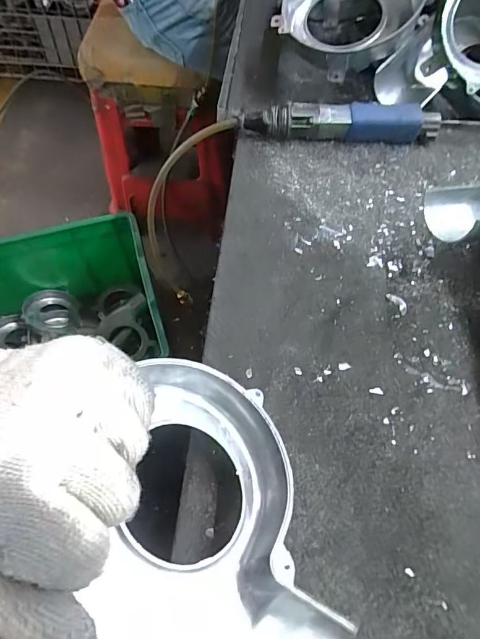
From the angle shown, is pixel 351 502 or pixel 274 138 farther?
pixel 274 138

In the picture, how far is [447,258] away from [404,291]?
0.182 ft

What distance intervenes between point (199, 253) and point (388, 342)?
36.82 inches

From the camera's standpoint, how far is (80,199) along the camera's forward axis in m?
1.34

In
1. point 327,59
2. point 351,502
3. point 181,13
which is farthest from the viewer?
point 181,13

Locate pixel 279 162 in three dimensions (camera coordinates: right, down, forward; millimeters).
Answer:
(40, -159, 424)

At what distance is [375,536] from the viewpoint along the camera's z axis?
0.28m

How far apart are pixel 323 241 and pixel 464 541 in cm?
25.3

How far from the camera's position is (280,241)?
383 mm

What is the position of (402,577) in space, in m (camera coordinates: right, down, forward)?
(0.105, 0.166, 0.269)

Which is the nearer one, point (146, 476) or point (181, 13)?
point (146, 476)

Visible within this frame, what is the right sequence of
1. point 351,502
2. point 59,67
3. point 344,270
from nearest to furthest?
point 351,502 < point 344,270 < point 59,67

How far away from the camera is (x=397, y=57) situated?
1.412 ft

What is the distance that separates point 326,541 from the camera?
27.8cm

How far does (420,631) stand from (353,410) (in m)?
0.14

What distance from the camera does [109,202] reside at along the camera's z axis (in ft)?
4.20

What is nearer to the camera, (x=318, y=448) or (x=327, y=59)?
(x=318, y=448)

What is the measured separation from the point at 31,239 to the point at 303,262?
84.7cm

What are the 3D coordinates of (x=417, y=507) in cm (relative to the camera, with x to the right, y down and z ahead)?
(12.2, 12.9, 28.7)

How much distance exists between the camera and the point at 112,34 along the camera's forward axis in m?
0.85

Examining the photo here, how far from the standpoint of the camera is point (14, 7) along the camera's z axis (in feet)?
4.37

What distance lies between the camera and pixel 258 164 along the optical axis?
42.2 cm

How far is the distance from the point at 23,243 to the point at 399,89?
0.89 meters
